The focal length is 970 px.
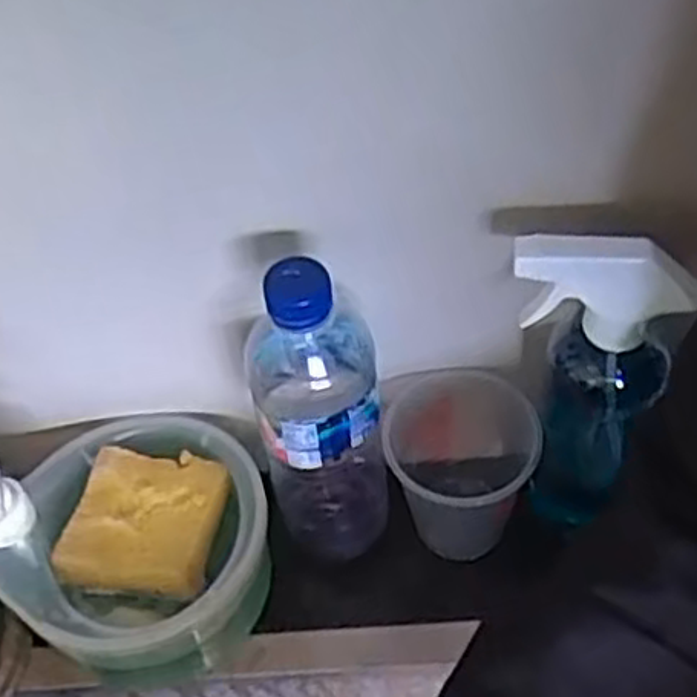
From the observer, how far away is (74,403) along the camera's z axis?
23.22 inches

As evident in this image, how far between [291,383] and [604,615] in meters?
0.210

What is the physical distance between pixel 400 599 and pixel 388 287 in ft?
0.619

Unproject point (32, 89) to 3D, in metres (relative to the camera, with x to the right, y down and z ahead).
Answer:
(-0.143, -0.118, 0.444)

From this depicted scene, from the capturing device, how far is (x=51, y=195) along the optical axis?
508 millimetres

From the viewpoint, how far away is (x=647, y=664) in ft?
1.331

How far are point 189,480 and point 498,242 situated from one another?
0.733 feet

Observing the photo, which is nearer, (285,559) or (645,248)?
(645,248)

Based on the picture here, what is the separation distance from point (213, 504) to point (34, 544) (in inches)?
3.73

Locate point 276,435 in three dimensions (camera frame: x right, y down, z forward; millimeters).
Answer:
(-36, 44, 496)

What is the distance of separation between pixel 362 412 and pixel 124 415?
170 millimetres

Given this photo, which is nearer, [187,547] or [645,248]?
[645,248]

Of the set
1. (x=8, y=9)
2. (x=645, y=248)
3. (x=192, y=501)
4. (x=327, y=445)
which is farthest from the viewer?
(x=192, y=501)

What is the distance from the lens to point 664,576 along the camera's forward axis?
40.4 cm

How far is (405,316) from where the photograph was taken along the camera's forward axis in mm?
560

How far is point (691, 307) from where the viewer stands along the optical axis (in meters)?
0.453

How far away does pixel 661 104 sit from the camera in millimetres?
406

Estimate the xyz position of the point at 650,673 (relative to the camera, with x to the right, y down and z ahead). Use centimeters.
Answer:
(12.6, 13.5, 40.6)

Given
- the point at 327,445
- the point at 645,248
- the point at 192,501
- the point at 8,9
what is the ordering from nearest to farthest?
the point at 8,9 → the point at 645,248 → the point at 327,445 → the point at 192,501

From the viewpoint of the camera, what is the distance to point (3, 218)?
51.5 cm

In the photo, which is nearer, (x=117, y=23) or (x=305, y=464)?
(x=117, y=23)

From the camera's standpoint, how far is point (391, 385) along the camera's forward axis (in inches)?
22.83

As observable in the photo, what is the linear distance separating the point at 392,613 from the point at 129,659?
15.2 cm
